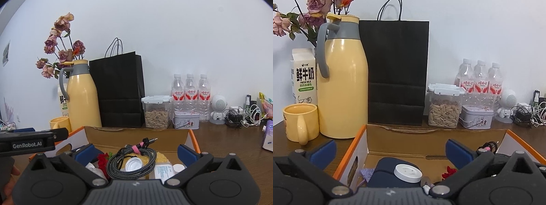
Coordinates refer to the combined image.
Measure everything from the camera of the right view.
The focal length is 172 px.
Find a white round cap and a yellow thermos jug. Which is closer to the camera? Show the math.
White round cap: at (408, 172), depth: about 22.3 cm
Yellow thermos jug: at (342, 82), depth: about 39.4 cm
Compare the depths: 22.3 < 39.4
Answer: white round cap
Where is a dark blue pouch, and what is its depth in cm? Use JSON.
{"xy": [385, 172], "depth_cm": 22.5}
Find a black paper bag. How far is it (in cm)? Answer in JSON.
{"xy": [397, 73], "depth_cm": 52.4}
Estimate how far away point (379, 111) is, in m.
0.549
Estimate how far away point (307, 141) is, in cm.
35.1
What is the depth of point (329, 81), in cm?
38.7
